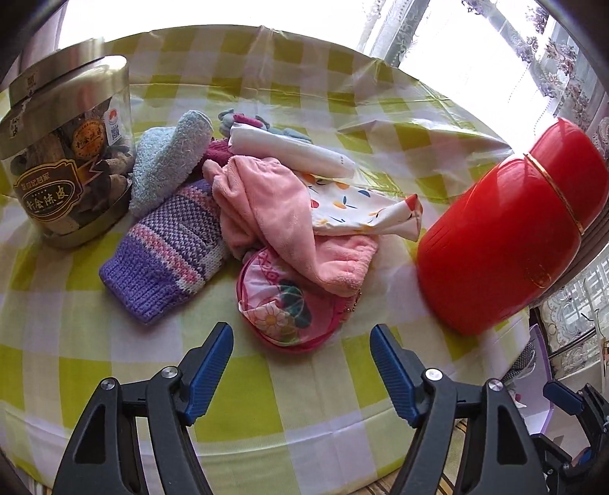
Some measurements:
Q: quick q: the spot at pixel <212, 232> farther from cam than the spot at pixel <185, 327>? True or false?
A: True.
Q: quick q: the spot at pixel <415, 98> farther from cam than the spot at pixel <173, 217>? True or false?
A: True.
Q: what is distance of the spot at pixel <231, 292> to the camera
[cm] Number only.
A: 17
